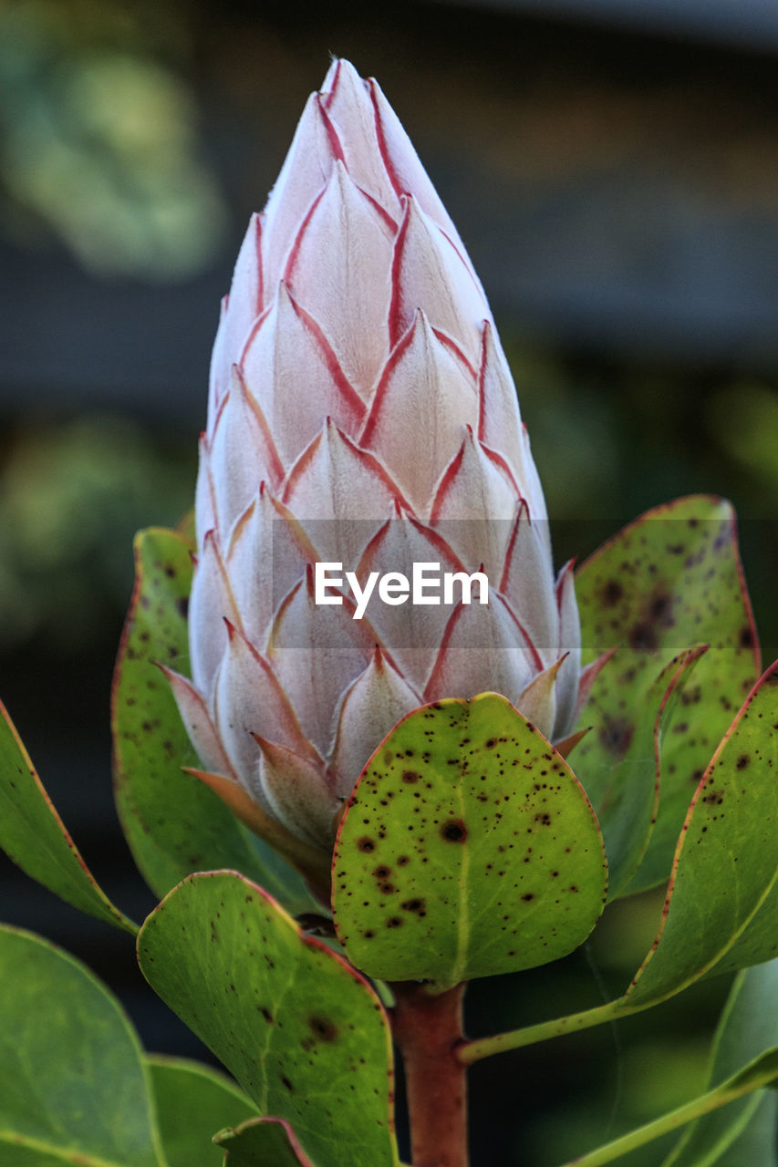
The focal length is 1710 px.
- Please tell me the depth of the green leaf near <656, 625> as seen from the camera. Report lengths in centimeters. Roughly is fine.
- 31 cm
